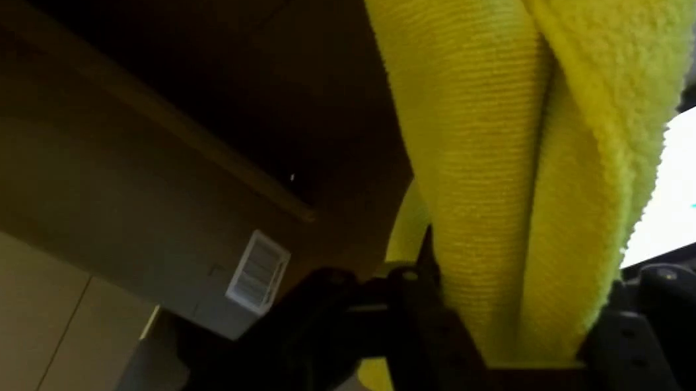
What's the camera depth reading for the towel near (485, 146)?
11 cm
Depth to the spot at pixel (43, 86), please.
41 cm
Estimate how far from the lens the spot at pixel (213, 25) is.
53 cm
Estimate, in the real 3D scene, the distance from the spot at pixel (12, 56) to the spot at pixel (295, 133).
31 cm
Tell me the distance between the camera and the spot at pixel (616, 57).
9 cm
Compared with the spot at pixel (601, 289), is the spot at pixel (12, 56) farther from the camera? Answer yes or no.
Yes
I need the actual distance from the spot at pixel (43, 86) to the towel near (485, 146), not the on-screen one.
42 cm
